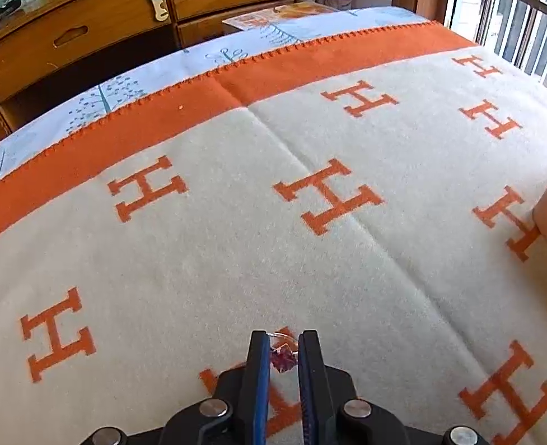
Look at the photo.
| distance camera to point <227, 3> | 0.75 m. |
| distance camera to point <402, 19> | 0.38 m. |
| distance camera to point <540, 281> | 0.15 m. |
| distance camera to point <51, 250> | 0.19 m. |
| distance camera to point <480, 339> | 0.13 m. |
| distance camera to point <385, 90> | 0.26 m. |
